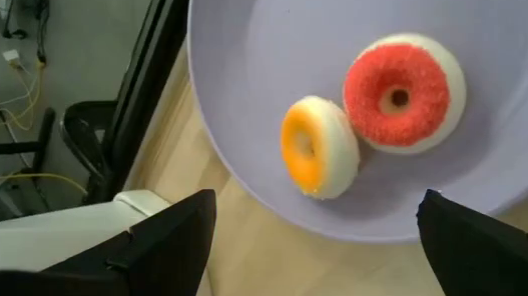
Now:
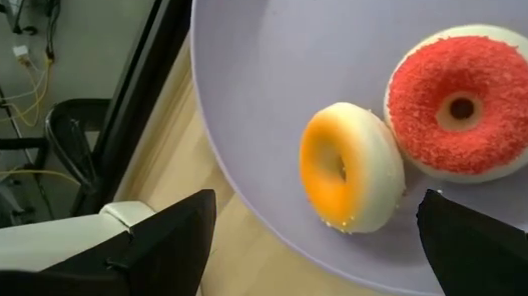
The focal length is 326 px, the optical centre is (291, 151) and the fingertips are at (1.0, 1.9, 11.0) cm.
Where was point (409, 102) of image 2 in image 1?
[358, 94]
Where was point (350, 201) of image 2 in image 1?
[319, 174]
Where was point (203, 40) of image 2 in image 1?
[199, 43]
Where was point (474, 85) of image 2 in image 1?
[403, 80]
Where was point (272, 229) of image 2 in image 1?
[262, 202]
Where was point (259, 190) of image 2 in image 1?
[250, 170]
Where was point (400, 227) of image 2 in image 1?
[362, 192]
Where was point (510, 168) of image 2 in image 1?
[434, 140]
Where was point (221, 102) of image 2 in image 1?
[217, 98]
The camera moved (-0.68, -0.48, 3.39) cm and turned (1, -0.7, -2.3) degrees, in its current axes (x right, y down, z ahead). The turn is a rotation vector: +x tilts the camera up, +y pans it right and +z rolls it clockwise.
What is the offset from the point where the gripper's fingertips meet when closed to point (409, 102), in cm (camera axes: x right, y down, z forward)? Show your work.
In image 1: (358, 94)
Lens distortion: small
Without the rotation = (358, 94) rotated by (-1, 0.7, 2.3) degrees = (364, 103)
Parallax in x = 364 - 409 = -45 px
Pixels from centre = 364 - 291 = 73 px
Depth = (focal length · move right - pixels from centre · move ahead) / parallax = (326 · (-0.68) - 73 · 3.39) / (-45) = (-221.68 - 247.47) / (-45) = -469.15 / (-45) = 10.4 cm
Right of the camera = (x - centre x) · depth / focal length = (409 - 291) · 10.4 / 326 = 3.8 cm
Down from the camera = (y - centre y) · depth / focal length = (102 - 151) · 10.4 / 326 = -1.6 cm
Offset = (right, down, depth) - fingertips = (3.8, -1.6, 10.4) - (1.0, 1.9, 11.0) = (2.8, -3.5, -0.6) cm
Between the fingers? no
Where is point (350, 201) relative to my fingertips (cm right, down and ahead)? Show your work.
In image 1: (319, 174)
Lens distortion: small
Without the rotation = (319, 174) rotated by (-1, 0.7, 2.3) degrees = (322, 181)
Parallax in x = 322 - 350 = -28 px
Pixels from centre = 322 - 291 = 31 px
Depth = (focal length · move right - pixels from centre · move ahead) / parallax = (326 · (-0.68) - 31 · 3.39) / (-28) = (-221.68 - 105.09) / (-28) = -326.77 / (-28) = 11.7 cm
Right of the camera = (x - centre x) · depth / focal length = (350 - 291) · 11.7 / 326 = 2.1 cm
Down from the camera = (y - centre y) · depth / focal length = (201 - 151) · 11.7 / 326 = 1.8 cm
Offset = (right, down, depth) - fingertips = (2.1, 1.8, 11.7) - (1.0, 1.9, 11.0) = (1.1, -0.1, 0.7) cm
Between the fingers? maybe
